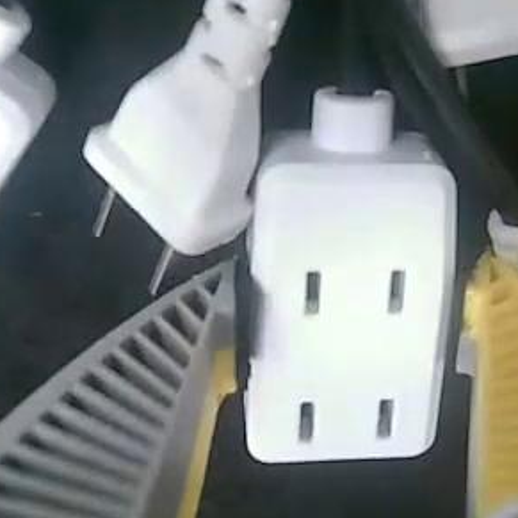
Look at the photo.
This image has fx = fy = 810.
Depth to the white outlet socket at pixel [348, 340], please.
It's about 123 millimetres away.

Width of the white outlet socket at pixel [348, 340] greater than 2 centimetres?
yes

